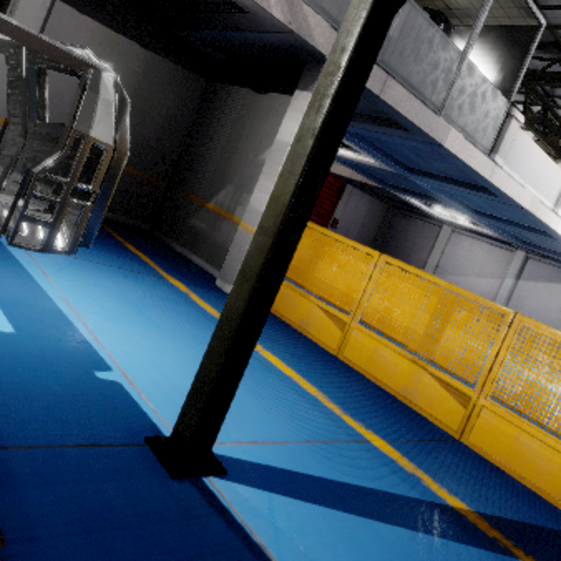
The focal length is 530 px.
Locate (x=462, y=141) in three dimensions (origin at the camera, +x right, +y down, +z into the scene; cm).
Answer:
(358, -273, 998)

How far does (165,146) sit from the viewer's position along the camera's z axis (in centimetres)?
1082

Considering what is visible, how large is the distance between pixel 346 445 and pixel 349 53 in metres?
2.97

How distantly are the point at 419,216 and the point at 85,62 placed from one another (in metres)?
25.6

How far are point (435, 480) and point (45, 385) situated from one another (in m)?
3.01

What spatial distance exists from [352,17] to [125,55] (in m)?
8.12

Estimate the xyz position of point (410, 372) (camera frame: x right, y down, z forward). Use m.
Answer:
(1.57, 1.08, 6.25)

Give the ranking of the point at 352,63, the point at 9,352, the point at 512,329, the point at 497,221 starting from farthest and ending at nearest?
the point at 497,221 → the point at 512,329 → the point at 9,352 → the point at 352,63

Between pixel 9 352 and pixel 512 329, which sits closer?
pixel 9 352

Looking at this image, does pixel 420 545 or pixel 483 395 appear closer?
pixel 420 545

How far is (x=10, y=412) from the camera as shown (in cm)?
299

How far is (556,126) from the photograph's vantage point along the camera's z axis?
2124cm

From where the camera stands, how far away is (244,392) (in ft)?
15.0

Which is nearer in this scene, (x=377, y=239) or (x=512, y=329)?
(x=512, y=329)

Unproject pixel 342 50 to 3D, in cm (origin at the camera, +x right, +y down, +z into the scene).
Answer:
(35, -125, 280)

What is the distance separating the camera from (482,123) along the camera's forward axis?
1021 centimetres

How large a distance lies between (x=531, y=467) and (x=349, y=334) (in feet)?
8.90

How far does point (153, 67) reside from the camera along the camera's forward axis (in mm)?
10117

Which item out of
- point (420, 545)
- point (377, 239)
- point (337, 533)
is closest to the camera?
point (337, 533)

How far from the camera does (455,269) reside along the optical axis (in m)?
24.4

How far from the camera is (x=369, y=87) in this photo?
8.13 meters

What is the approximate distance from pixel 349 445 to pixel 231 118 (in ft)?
23.7

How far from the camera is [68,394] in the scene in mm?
3413
